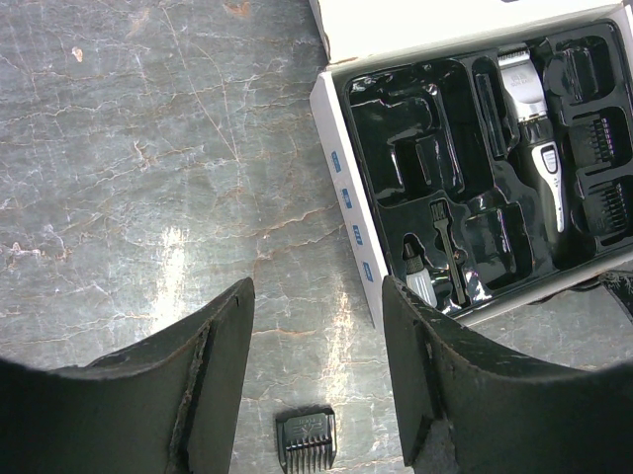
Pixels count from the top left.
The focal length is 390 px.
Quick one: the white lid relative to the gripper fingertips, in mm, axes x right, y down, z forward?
(27, -162, 115)
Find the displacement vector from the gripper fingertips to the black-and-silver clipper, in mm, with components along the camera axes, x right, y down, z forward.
(179, -74, 165)
